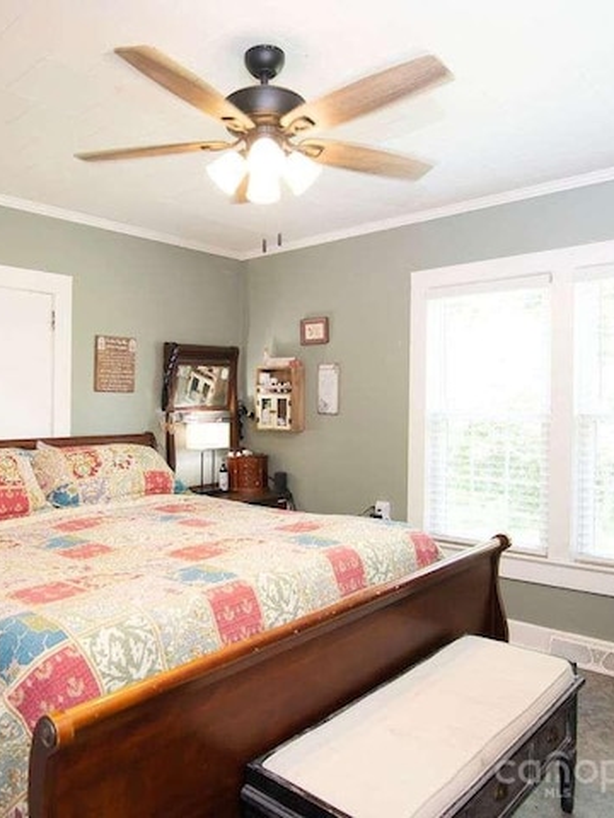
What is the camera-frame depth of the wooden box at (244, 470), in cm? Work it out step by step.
Opposite edges: (228, 472), (267, 472)
Actual size parallel to the image plane: about 28.9 cm
Apparent size = 267 - 228 = 39 px
Focal length: about 620 px
Distance from the camera = focal length * actual size / apparent size = 620 * 28.9 / 39 = 459.4 cm
